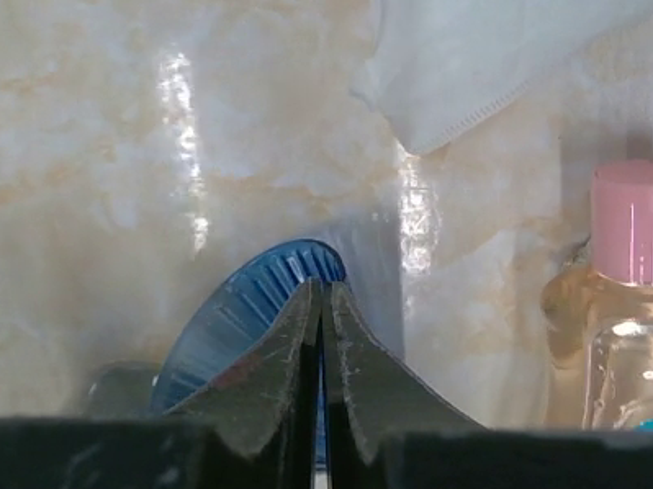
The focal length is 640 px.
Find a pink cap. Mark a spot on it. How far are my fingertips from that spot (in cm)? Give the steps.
Where the fingertips would meet: pixel (322, 295), depth ≈ 14.9 cm
Pink cap: pixel (645, 201), depth ≈ 18.2 cm
Forward = object depth − fingertip depth = 18.2 − 14.9 = 3.3 cm
Right of the fingertips ≈ 9.1 cm
Down from the fingertips ≈ -2.2 cm
Total distance = √(forward² + right² + down²) = √(3.3² + 9.1² + (-2.2)²) = 9.9 cm
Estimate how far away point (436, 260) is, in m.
0.24
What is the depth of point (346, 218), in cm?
24.9
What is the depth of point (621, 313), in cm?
19.2
